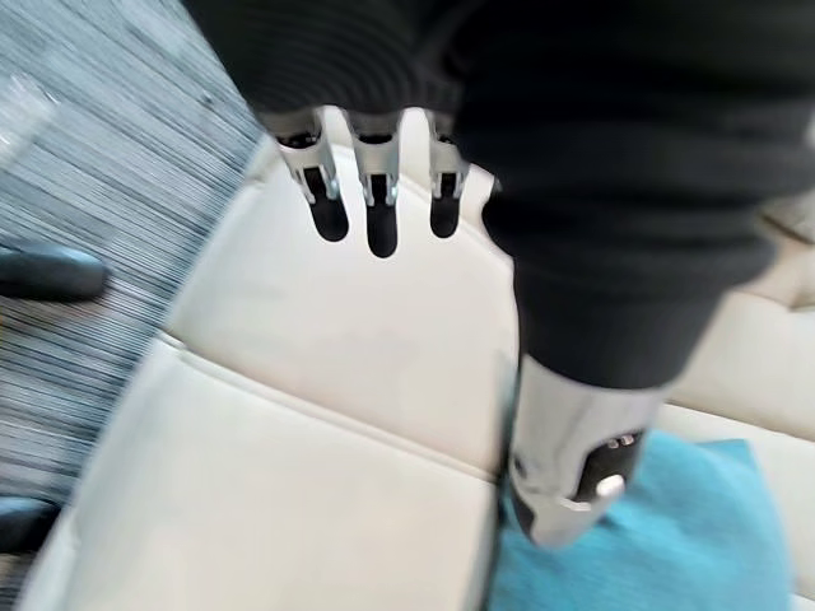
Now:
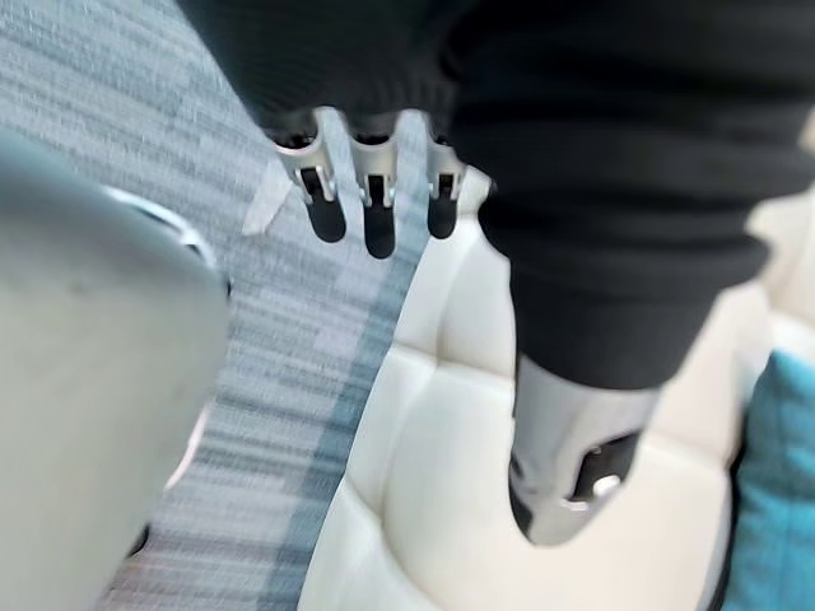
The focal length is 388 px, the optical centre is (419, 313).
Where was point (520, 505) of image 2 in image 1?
on the gripper
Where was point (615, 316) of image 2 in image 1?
on the gripper
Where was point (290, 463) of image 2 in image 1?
[8, 481]
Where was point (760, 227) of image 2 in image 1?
hidden
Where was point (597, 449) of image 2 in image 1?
on the gripper
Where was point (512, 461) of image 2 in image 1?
on the gripper
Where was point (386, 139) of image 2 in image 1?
on the gripper
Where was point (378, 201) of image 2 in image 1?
on the gripper
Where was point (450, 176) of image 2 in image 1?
on the gripper
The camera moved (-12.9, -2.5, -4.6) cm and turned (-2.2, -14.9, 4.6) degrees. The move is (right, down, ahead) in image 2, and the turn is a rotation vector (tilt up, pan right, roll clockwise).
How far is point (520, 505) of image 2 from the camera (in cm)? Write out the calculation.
Same point in image 1: it moves with the camera, so can't triangulate
Depth by eye: about 9.8 cm
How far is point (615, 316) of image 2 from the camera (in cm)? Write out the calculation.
Same point in image 1: it moves with the camera, so can't triangulate
Depth by eye: about 6.2 cm
